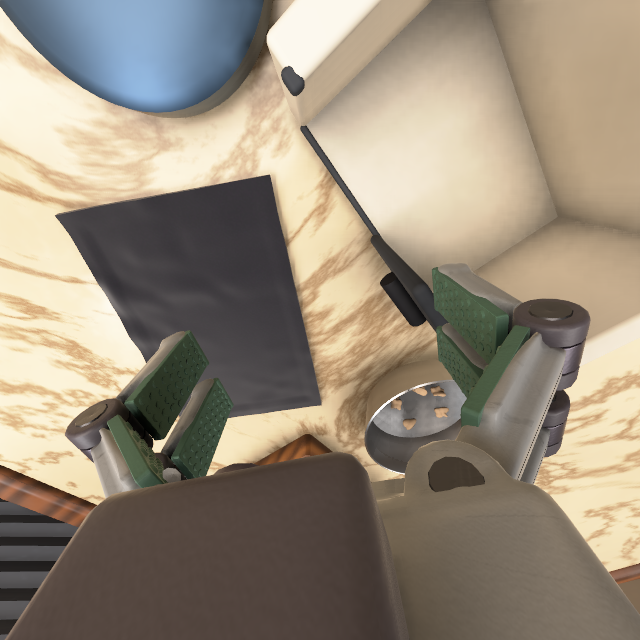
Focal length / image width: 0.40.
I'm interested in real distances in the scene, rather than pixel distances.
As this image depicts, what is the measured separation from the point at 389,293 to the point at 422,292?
6.6cm

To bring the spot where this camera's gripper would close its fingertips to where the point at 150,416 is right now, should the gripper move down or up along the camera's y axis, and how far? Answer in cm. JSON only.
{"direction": "down", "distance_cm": 2.1}

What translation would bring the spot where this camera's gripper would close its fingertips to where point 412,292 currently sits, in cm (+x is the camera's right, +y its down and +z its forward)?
(4.9, -2.7, 0.9)

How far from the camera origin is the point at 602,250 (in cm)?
18.9

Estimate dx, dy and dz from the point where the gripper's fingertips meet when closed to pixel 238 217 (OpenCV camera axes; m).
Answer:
(-0.069, -0.099, 0.097)

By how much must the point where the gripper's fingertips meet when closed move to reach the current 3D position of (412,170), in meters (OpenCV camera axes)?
(0.073, -0.130, 0.082)

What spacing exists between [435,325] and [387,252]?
0.068 m

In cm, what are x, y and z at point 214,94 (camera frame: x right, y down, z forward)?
(-6.9, -14.6, 17.8)

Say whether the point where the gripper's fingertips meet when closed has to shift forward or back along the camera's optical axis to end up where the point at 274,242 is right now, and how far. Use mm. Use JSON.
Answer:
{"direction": "forward", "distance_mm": 108}

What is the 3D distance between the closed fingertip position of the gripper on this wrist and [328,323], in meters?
0.158

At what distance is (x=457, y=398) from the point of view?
0.348m

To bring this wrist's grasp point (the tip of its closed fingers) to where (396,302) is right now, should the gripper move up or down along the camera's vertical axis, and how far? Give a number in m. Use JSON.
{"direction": "up", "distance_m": 0.026}

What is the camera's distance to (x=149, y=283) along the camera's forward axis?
25.9cm

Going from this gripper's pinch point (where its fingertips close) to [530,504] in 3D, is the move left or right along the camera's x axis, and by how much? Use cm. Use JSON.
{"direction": "right", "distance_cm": 2.9}

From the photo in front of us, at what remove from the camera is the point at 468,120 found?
7.96 inches

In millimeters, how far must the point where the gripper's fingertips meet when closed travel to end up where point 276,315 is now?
154

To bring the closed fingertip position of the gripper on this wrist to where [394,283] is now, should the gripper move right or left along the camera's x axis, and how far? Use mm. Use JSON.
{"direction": "right", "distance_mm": 54}

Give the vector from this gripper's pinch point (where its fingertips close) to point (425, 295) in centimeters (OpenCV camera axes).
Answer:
(5.5, -2.5, 0.6)

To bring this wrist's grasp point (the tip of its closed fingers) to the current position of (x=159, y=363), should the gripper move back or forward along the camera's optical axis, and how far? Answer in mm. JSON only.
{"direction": "back", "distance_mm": 27}
